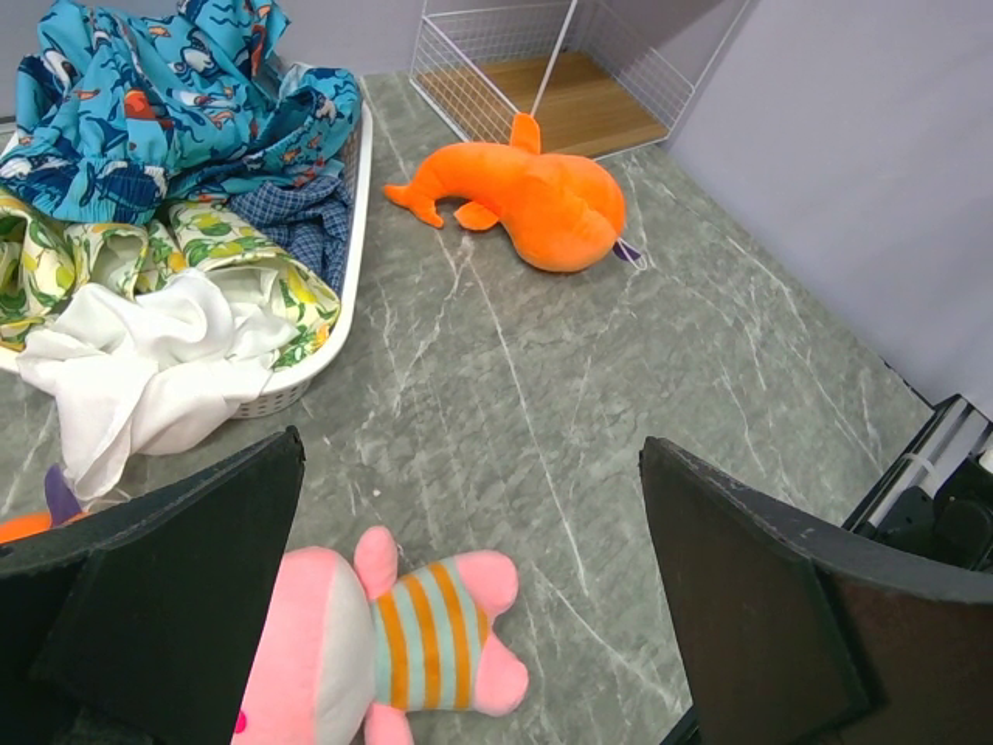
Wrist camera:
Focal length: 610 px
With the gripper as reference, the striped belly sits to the left.
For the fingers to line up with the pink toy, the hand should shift 66 mm to the left.
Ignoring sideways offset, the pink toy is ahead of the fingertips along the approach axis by 13 mm.
